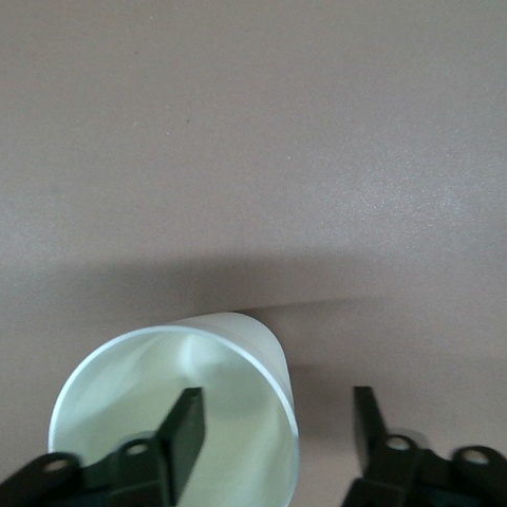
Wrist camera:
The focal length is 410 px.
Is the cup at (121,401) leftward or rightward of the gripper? left
